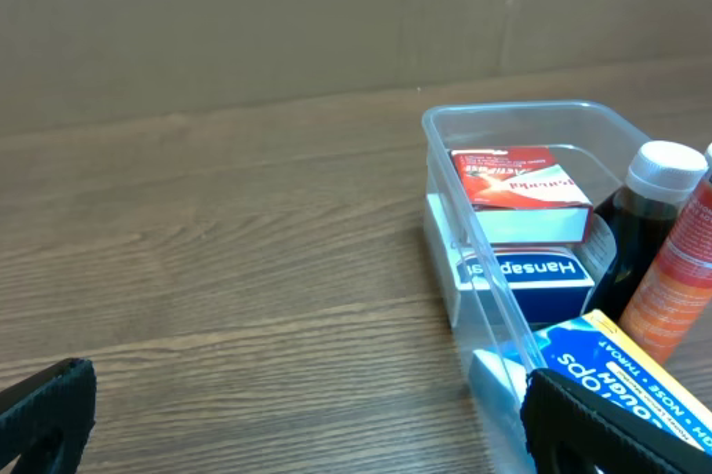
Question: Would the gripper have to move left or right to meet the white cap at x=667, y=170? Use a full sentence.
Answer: With the gripper as reference, the white cap at x=667, y=170 sits to the right.

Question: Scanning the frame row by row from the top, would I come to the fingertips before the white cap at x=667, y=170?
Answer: Nope.

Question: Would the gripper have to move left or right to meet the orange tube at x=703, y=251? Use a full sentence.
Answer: With the gripper as reference, the orange tube at x=703, y=251 sits to the right.

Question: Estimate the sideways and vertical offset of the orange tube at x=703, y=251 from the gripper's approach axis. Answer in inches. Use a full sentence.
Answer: The in-plane displacement from the gripper axis to the orange tube at x=703, y=251 amounts to 7.1 in right and 1.0 in down.

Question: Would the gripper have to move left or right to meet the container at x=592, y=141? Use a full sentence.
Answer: With the gripper as reference, the container at x=592, y=141 sits to the right.

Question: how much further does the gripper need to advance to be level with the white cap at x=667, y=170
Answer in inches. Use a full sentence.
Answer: The remaining forward travel before the fingers are even with the white cap at x=667, y=170 is 5.6 in.

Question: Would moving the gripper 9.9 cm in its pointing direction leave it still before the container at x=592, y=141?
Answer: Yep

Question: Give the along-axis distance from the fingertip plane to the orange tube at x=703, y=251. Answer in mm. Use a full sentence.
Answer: Depth-wise, along the approach, the orange tube at x=703, y=251 lies in front of the fingers by 105 mm.

